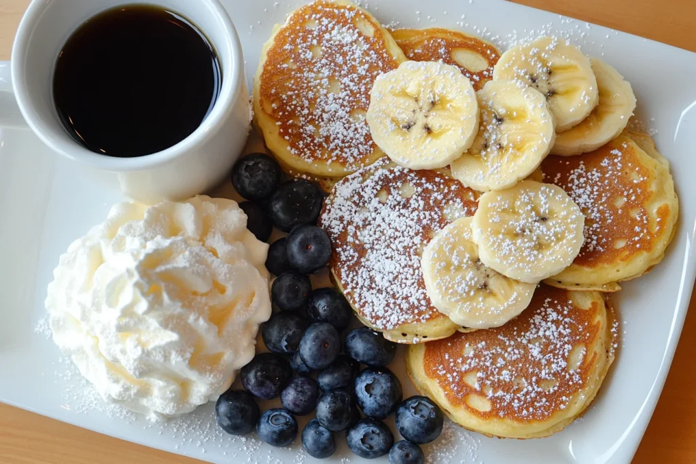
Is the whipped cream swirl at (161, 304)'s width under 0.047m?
no
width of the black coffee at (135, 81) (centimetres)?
Probably around 4.7cm.
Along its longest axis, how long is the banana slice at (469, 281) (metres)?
Around 0.032m, longest side.
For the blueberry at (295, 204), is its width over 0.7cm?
yes
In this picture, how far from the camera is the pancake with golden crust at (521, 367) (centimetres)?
Roughly 27.3cm.
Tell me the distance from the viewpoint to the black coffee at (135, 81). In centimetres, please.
I'd estimate 26.4cm.
